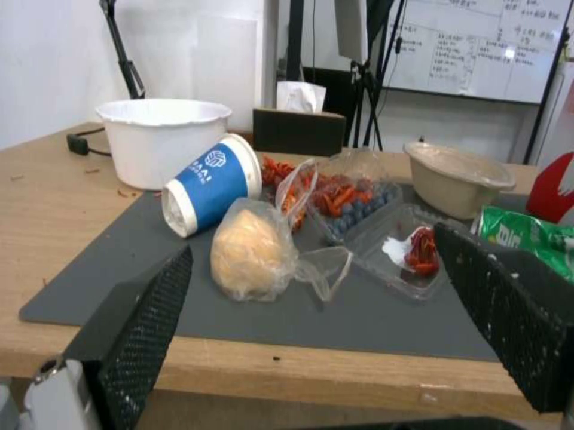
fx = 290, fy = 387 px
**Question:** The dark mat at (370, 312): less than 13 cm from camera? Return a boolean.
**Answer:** false

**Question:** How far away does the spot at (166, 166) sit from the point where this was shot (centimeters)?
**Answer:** 46.9 cm, roughly.

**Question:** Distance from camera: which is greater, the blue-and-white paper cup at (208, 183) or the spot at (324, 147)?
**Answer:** The more distant is the spot at (324, 147).

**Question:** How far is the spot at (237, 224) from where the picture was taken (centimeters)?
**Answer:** Somewhere near 30.4 cm.

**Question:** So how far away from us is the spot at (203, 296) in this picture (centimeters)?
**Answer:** Depth: 29.4 cm.

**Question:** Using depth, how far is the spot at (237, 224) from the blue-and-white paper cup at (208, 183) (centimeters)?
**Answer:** Roughly 9.7 cm.

